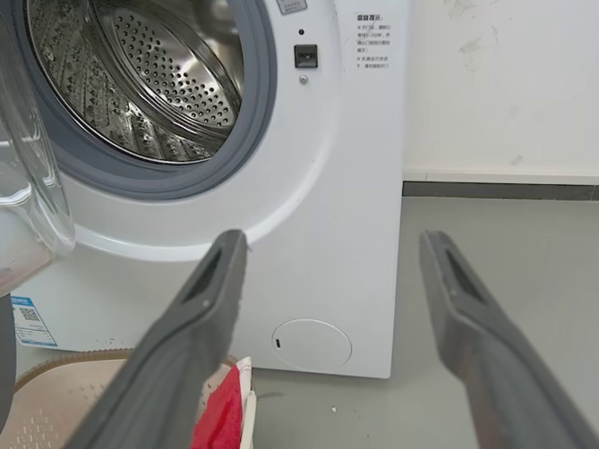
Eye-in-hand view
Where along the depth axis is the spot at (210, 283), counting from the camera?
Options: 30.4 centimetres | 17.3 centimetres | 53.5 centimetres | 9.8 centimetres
9.8 centimetres
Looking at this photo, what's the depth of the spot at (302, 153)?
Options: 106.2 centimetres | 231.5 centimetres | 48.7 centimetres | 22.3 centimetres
48.7 centimetres
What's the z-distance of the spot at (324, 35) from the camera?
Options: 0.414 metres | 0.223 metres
0.414 metres
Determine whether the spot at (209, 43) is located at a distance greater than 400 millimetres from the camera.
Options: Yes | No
Yes
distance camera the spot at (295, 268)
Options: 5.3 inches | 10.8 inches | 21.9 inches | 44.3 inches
21.9 inches
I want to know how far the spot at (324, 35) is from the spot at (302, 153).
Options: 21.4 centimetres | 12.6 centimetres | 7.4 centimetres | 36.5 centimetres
12.6 centimetres
